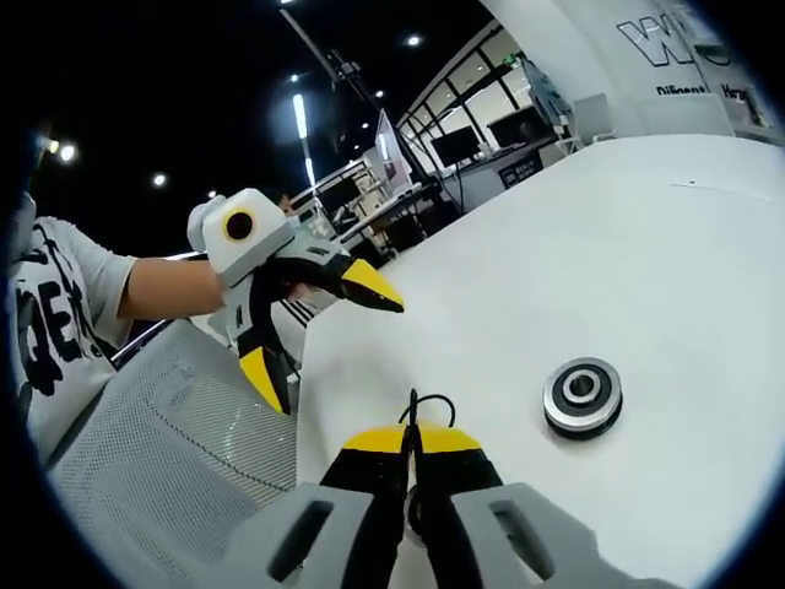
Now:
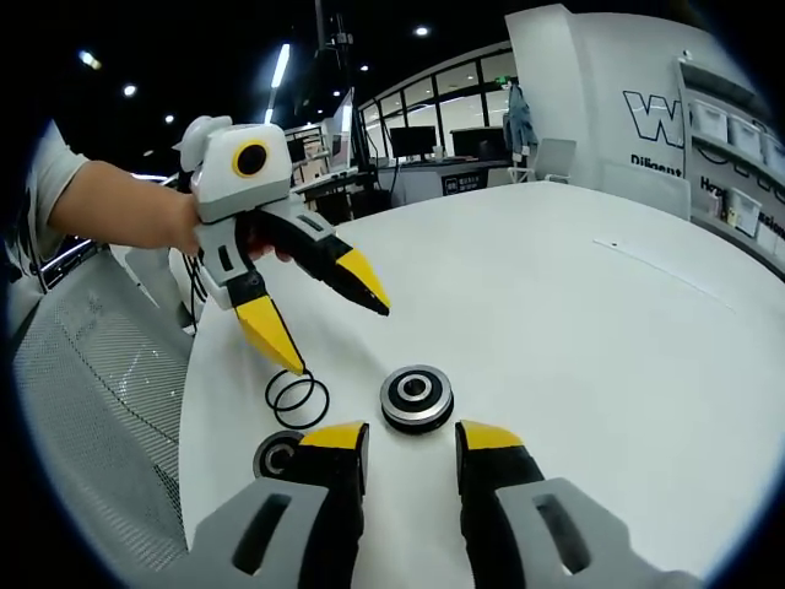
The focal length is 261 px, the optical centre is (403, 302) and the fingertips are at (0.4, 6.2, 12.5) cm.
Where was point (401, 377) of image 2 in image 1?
[566, 375]
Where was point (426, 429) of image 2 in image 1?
[595, 433]
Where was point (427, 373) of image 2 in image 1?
[593, 367]
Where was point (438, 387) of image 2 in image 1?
[607, 383]
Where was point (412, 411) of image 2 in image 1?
[580, 415]
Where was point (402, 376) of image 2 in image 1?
[567, 373]
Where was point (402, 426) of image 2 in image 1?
[573, 434]
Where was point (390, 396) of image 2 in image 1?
[555, 399]
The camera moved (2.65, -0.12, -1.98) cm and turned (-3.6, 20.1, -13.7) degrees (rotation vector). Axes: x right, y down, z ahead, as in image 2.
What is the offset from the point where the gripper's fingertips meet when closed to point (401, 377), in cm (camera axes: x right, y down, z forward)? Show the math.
Match in image 1: (566, 375)
Lens distortion: too large to triangulate
Depth by eye ≈ 15.3 cm
Right of the camera = (x - centre x) · depth / focal length = (401 - 403) · 15.3 / 261 = -0.1 cm
Down from the camera = (y - centre y) · depth / focal length = (377 - 302) · 15.3 / 261 = 4.4 cm
From the fingertips = (right, down, depth) - fingertips = (-0.1, 4.4, 15.3) - (0.4, 6.2, 12.5) = (-0.5, -1.8, 2.8) cm
If I closed now, would that point be between the fingertips? no
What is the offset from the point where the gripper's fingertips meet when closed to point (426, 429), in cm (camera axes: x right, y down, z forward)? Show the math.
Match in image 1: (595, 433)
Lens distortion: too large to triangulate
Depth by eye ≈ 13.2 cm
Right of the camera ≈ 1.2 cm
Down from the camera ≈ 7.0 cm
From the fingertips = (right, down, depth) - fingertips = (1.2, 7.0, 13.2) - (0.4, 6.2, 12.5) = (0.8, 0.8, 0.7) cm
If I closed now, would that point be between the fingertips? maybe
